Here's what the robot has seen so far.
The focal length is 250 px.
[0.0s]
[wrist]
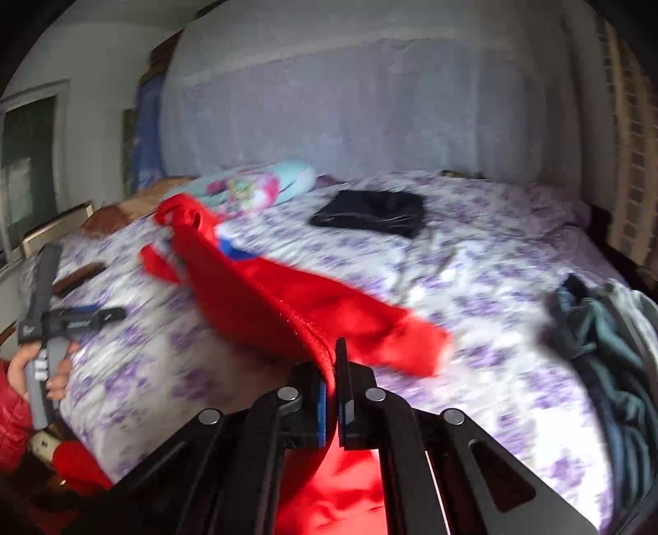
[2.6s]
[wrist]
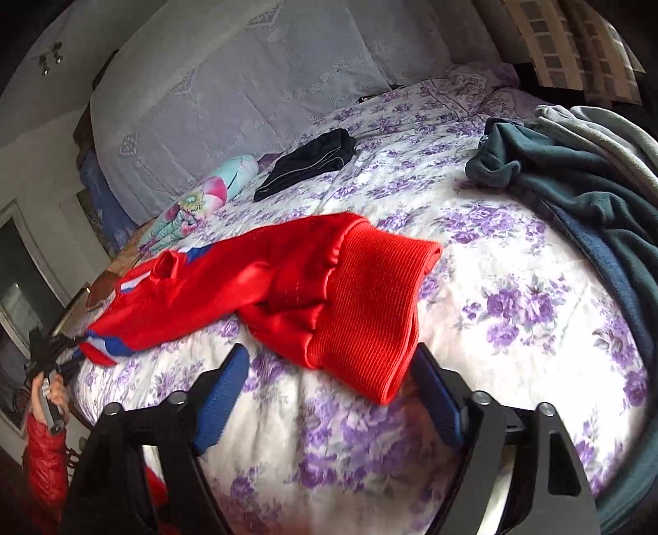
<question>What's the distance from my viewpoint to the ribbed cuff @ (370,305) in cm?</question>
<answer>12.1</answer>
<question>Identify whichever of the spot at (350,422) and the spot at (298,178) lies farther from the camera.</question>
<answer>spot at (298,178)</answer>
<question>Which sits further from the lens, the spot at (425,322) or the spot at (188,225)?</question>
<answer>spot at (188,225)</answer>
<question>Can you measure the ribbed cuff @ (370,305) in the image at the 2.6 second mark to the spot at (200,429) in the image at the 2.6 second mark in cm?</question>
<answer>9.1</answer>
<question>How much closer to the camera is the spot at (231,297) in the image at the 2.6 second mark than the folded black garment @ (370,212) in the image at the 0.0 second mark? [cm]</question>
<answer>42.2</answer>
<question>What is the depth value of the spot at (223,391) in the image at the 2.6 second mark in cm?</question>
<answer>8.6</answer>
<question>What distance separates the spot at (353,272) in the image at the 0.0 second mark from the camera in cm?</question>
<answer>37.3</answer>
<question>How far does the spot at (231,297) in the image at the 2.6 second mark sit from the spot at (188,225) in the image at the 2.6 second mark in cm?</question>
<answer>60.4</answer>
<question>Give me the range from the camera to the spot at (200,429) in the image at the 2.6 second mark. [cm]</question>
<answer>6.2</answer>
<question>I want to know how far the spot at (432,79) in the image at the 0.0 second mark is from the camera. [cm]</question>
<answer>58.2</answer>
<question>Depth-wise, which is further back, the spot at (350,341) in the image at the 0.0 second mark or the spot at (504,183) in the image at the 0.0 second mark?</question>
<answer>spot at (504,183) in the image at the 0.0 second mark</answer>
